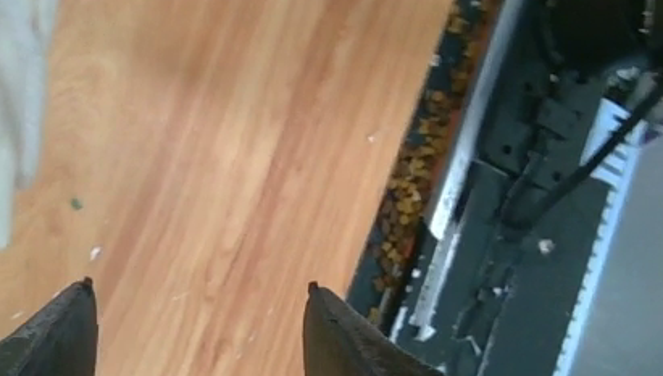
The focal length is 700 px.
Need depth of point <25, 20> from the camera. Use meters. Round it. about 0.18 m
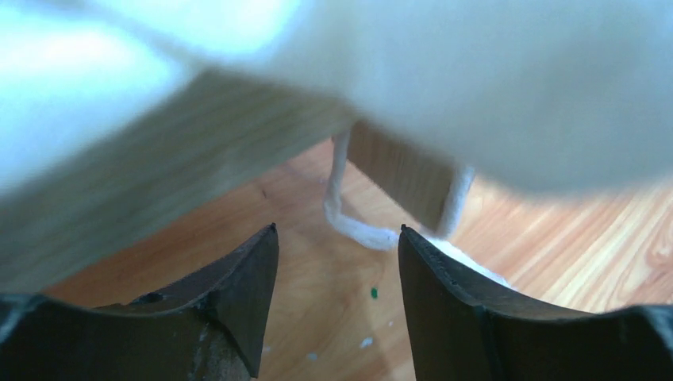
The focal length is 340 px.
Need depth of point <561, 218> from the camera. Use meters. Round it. about 0.22 m
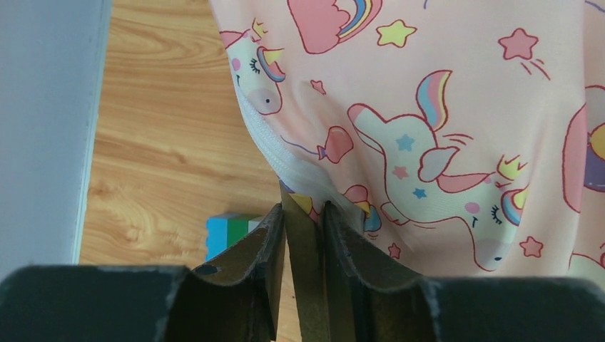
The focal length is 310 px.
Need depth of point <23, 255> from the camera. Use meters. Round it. about 0.34 m
